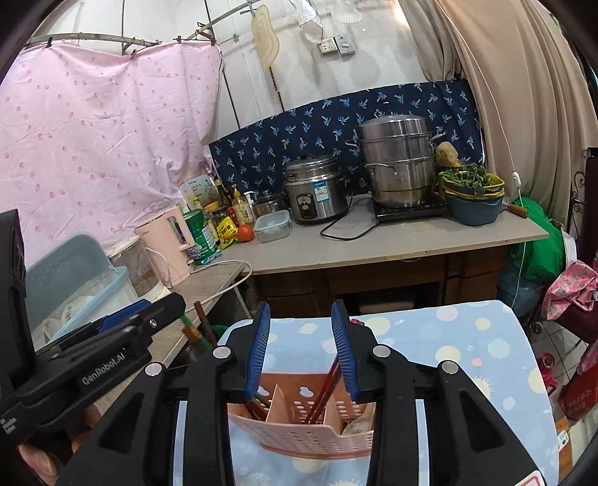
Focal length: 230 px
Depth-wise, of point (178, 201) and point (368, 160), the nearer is point (368, 160).
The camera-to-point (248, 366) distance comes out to 0.074 m.
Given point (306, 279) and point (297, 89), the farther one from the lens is point (297, 89).
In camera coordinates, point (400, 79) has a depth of 0.876 m.
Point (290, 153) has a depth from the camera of 1.114 m.
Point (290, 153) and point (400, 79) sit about 0.737 m from each other.
